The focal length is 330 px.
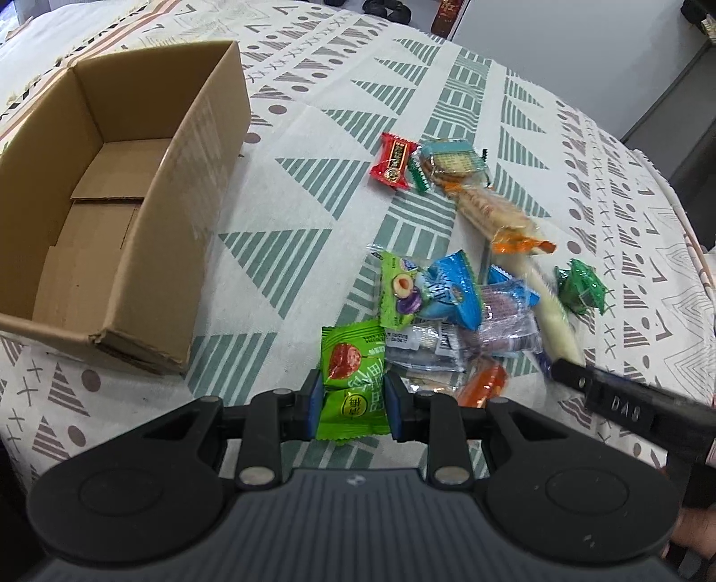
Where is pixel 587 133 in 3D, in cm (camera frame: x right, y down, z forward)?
(37.6, -26.7, 39.1)

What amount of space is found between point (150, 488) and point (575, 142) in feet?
1.799

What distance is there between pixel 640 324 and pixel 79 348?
1.481 feet

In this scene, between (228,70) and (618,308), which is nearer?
(228,70)

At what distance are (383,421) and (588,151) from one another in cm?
48.5

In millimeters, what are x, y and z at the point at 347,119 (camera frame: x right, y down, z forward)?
(-7, -172, 290)

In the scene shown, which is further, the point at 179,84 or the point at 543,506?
the point at 179,84

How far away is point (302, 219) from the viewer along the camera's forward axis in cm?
23.5

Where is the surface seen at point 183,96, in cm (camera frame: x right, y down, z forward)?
(-12.8, -15.2, 19.2)

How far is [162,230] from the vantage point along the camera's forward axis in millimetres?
125

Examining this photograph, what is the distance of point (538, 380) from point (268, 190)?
25.2cm

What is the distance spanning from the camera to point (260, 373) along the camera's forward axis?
19.1 centimetres

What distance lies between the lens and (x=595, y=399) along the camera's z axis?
0.150 metres

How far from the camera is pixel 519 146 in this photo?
331 millimetres

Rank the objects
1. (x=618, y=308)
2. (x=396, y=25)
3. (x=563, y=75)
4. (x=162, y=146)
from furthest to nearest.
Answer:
(x=563, y=75) > (x=396, y=25) > (x=618, y=308) > (x=162, y=146)

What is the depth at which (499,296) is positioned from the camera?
0.618 ft

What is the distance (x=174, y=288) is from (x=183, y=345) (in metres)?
0.031

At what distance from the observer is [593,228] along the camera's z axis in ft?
0.998

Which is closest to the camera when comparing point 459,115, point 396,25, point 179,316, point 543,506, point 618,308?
point 543,506

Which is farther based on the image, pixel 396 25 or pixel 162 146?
pixel 396 25

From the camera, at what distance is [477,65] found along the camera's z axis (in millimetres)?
401

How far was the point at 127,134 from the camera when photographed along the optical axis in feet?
0.715

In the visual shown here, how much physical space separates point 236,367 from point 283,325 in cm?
4.0
